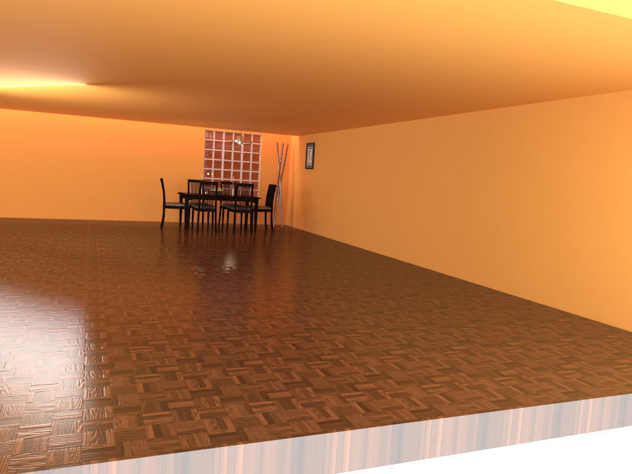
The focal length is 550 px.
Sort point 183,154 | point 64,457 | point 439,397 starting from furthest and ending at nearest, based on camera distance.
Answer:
point 183,154 → point 439,397 → point 64,457

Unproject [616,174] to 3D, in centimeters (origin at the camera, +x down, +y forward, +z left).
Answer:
(-46, 402, -221)

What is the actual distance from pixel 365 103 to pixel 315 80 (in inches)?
47.3

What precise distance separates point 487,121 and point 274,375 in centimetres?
377

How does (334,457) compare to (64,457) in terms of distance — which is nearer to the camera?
(64,457)

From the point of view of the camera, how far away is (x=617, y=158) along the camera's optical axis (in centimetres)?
402

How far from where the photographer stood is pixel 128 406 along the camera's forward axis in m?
2.17

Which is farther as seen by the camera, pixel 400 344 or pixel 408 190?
pixel 408 190

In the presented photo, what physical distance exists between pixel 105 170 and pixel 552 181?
7.45 m

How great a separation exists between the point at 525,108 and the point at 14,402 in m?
4.47

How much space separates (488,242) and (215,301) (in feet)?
9.06

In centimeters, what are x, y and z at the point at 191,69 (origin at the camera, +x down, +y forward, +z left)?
(-128, 418, 95)

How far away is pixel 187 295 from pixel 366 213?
13.0ft

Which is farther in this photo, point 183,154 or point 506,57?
point 183,154

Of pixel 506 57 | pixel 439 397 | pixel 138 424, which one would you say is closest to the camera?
pixel 138 424

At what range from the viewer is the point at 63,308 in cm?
358

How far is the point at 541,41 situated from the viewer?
2.80m

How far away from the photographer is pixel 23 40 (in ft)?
11.6

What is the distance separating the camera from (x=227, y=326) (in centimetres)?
339

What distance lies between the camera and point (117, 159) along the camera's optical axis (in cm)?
949

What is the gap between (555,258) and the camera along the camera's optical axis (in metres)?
4.54

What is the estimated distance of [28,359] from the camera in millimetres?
2620

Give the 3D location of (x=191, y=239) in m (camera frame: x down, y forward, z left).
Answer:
(0.04, 7.57, 1.73)
